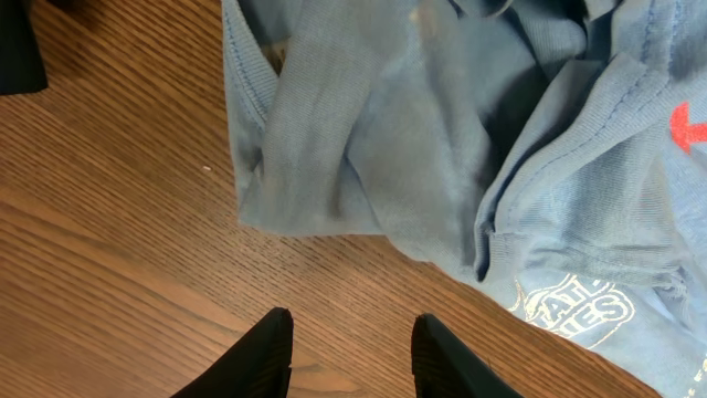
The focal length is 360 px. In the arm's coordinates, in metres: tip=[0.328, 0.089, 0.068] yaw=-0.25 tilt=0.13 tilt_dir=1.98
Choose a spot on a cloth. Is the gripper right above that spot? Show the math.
Cloth: at (453, 131)
Going straight down, the gripper lands at: (364, 226)
Gap right in the picture: about 0.034 m
Gap up in the picture: about 0.042 m
Picture right, in the arm's axes = (cos(yaw), sin(yaw)) = (cos(-0.25), sin(-0.25)) = (0.969, -0.247)
Picture up, in the arm's axes = (-sin(yaw), cos(yaw)) = (0.247, 0.969)
Move = gap right * picture right + gap up * picture up = 0.034 * (0.969, -0.247) + 0.042 * (0.247, 0.969) = (0.043, 0.032) m
Target = tip + move = (0.328, 0.089) + (0.043, 0.032) = (0.371, 0.121) m
Length of the move = sqrt(0.043^2 + 0.032^2) = 0.054 m
Lined up (within 0.02 m)? 0.054 >= 0.02, so no
